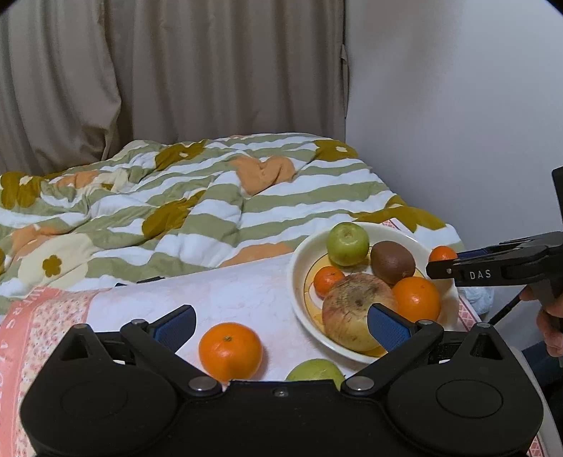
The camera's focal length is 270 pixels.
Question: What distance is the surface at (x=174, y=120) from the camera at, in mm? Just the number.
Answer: 1210

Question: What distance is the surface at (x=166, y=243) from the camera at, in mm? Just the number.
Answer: 571

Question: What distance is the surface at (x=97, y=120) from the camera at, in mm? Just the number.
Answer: 918

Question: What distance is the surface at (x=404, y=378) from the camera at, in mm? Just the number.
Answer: 57

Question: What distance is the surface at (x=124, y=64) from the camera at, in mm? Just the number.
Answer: 892

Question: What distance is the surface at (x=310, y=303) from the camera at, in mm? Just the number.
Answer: 282

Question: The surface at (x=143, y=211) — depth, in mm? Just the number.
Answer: 718

